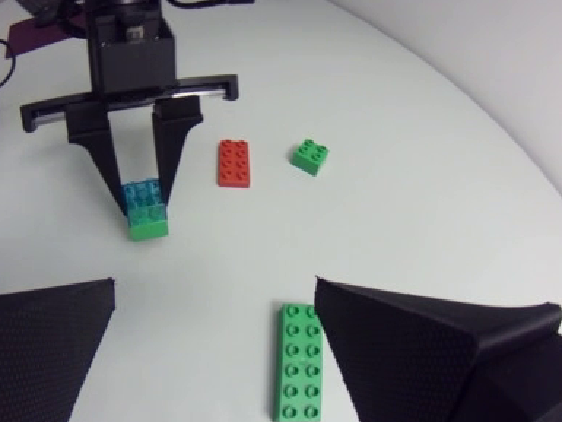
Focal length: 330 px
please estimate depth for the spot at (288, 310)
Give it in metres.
About 0.252 metres from the camera.
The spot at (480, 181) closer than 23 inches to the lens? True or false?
true
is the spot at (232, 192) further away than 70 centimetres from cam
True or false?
false
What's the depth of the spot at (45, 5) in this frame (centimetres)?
Estimated at 58.0 centimetres.
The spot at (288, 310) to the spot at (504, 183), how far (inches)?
I get 17.4 inches.
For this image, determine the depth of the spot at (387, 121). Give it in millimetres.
I'd say 478 millimetres.
